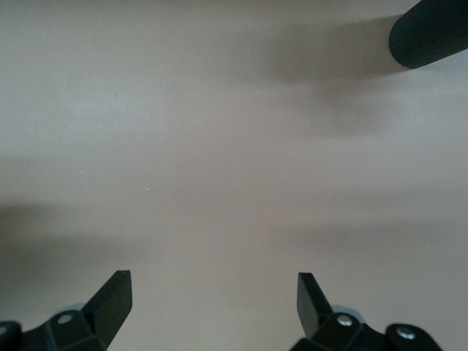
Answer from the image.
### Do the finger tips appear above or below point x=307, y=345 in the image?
above

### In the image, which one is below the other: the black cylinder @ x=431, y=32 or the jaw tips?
the jaw tips

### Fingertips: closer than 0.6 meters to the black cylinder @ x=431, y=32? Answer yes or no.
yes

